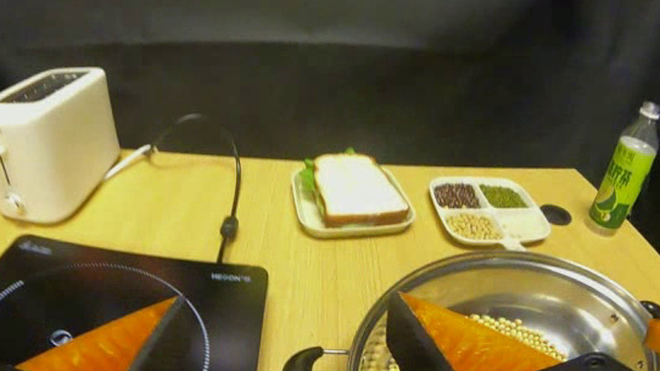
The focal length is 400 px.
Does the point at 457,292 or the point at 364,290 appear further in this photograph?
the point at 364,290

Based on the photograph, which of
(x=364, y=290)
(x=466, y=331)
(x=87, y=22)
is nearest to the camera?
(x=466, y=331)

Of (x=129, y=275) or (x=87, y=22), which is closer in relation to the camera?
(x=129, y=275)

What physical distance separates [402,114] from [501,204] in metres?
0.287

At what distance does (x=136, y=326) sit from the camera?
0.118 meters

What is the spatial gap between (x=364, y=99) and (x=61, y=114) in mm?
496

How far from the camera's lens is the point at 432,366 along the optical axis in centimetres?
10.7

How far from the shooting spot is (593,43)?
63.1 cm

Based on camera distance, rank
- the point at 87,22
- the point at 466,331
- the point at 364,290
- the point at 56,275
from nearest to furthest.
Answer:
the point at 466,331
the point at 56,275
the point at 364,290
the point at 87,22

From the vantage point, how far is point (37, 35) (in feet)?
1.731

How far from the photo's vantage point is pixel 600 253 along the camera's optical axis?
42.4 centimetres

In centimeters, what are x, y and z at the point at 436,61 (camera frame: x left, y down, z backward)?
(-19.7, -24.7, -64.9)

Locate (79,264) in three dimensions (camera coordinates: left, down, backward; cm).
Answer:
(23.1, 9.3, -30.6)

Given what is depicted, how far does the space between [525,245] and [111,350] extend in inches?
18.15

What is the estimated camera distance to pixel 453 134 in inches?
28.93

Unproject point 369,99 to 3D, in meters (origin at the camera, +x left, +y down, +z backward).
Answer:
(-0.073, -0.175, -0.681)

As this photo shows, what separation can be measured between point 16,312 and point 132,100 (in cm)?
51.4

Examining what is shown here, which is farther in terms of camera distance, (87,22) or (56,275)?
(87,22)

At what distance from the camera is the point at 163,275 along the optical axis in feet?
1.047

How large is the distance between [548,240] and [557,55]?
0.454m

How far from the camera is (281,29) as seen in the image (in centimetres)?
60.2

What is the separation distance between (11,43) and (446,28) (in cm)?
84.1

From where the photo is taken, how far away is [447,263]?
1.079 ft
